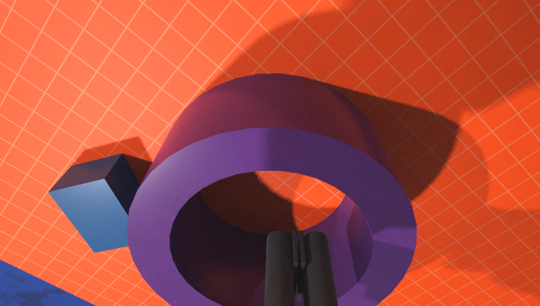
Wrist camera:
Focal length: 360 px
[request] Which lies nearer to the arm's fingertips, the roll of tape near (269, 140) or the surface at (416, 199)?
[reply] The roll of tape near (269, 140)
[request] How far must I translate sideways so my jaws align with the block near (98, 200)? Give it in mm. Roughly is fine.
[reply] 86mm left
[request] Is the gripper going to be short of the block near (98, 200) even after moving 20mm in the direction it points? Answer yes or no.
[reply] Yes
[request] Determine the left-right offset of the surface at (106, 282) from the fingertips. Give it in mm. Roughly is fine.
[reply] 111mm left
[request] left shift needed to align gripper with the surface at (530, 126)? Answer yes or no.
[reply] No
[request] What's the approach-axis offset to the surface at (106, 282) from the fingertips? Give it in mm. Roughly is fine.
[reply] About 49mm
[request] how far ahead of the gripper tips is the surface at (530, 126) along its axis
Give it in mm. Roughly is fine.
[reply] About 51mm
